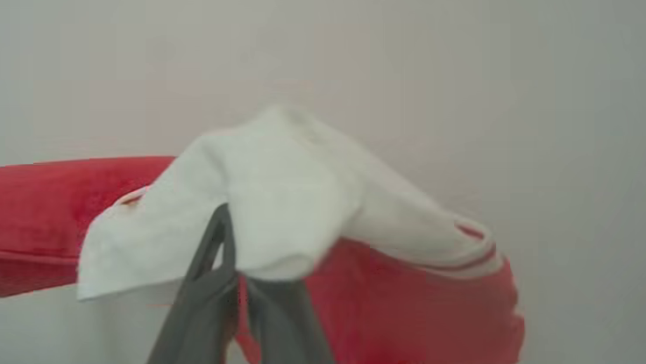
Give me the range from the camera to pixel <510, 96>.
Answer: 28.7 centimetres
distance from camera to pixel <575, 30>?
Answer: 27.0 centimetres
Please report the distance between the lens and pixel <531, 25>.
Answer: 27.8 centimetres
